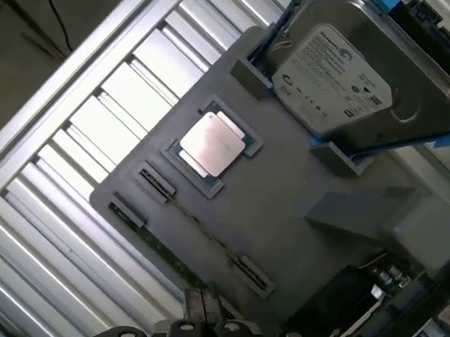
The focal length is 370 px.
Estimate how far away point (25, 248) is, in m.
0.32
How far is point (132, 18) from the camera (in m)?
0.32
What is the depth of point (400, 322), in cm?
30.1
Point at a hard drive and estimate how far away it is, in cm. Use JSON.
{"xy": [341, 64], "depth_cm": 20.0}
